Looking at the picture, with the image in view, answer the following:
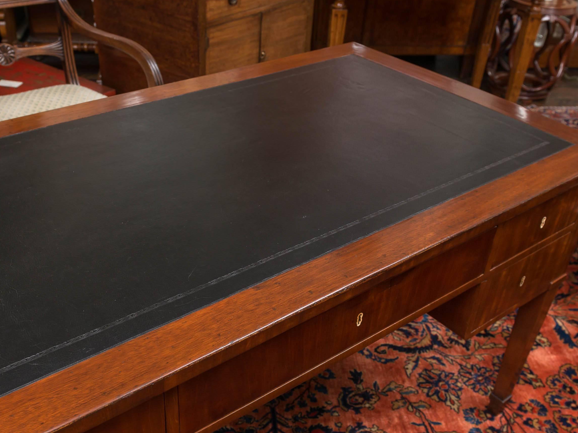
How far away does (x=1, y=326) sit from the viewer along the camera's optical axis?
93 cm

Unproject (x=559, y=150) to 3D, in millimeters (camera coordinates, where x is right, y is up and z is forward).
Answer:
(689, 164, 1647)

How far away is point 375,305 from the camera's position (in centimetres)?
128

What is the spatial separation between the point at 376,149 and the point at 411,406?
3.21 feet

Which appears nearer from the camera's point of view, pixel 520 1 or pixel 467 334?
pixel 467 334

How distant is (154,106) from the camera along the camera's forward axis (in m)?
1.75

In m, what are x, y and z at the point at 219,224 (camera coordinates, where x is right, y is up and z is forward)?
(-0.14, -0.02, 1.24)

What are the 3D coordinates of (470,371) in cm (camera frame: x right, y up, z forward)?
(66, -57, 227)

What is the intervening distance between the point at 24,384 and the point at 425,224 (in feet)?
2.71

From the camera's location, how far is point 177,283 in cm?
106

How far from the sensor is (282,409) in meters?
2.04

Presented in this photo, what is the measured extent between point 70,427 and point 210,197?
625mm

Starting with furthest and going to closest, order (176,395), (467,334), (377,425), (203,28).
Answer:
(203,28) > (377,425) > (467,334) > (176,395)

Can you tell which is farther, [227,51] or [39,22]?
[39,22]

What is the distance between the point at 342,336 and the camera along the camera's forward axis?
126 centimetres

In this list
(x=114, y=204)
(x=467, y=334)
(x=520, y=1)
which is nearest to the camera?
(x=114, y=204)

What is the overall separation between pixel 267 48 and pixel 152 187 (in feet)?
7.36

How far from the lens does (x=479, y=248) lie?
1.45 m

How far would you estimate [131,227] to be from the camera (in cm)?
121

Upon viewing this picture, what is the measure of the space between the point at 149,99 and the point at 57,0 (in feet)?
3.27

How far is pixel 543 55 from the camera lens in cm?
446

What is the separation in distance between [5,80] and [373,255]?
291cm
